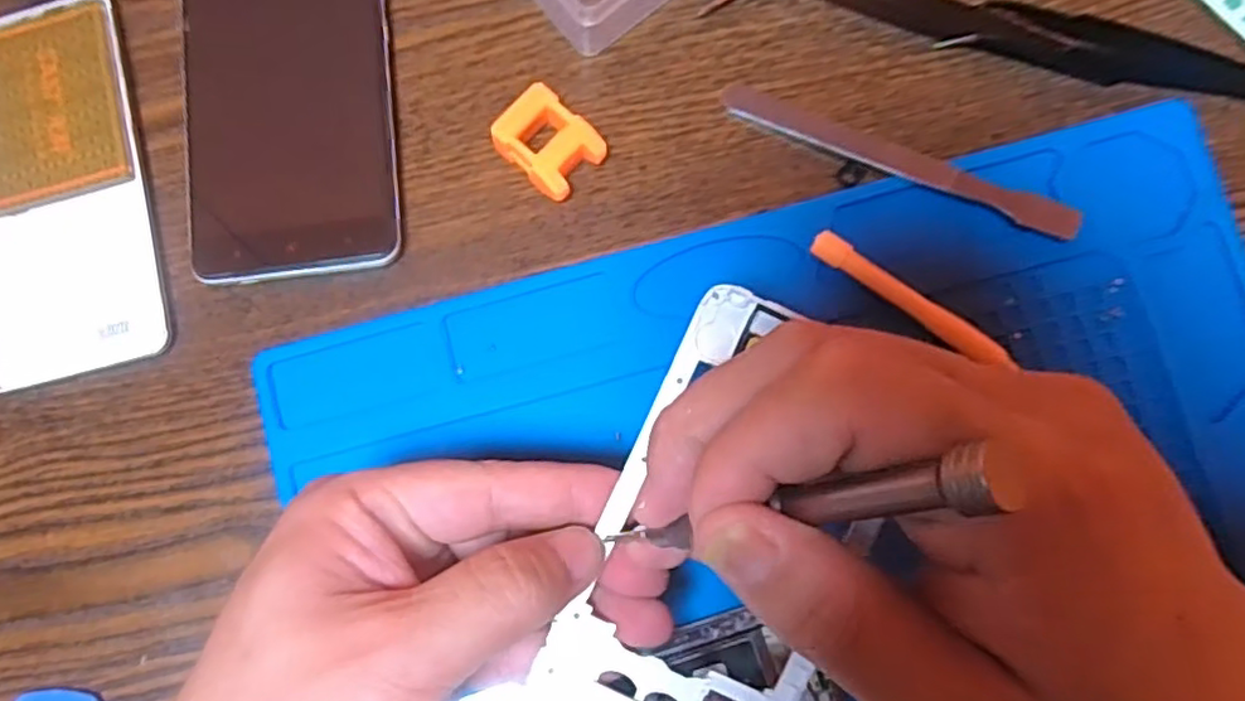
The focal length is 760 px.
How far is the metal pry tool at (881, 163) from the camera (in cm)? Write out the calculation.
Opposite edges: (722, 97), (1079, 230)
Actual span across the line of sight ≈ 12.7 cm
Span in the image = √((1079 − 722)² + (230 − 97)²) = 381 px
Depth = focal length × actual span ÷ span in the image = 760 × 12.7 ÷ 381 = 25.3 cm
